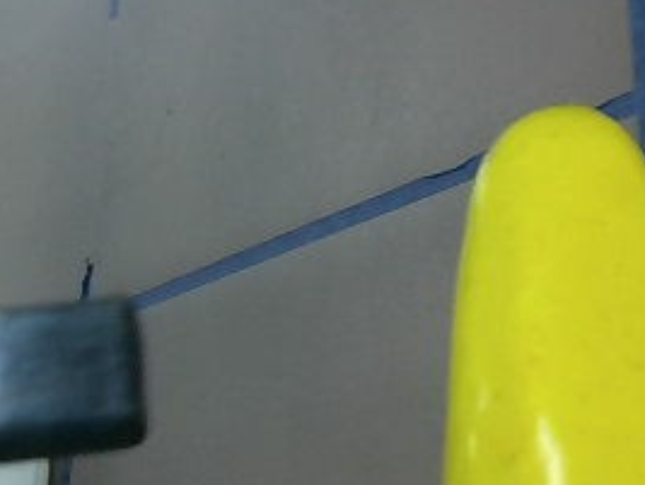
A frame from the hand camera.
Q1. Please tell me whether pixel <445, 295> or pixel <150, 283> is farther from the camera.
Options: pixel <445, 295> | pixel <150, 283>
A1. pixel <150, 283>

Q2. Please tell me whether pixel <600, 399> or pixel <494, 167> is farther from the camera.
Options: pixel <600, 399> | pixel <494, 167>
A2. pixel <494, 167>

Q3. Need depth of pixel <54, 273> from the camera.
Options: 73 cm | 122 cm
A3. 73 cm

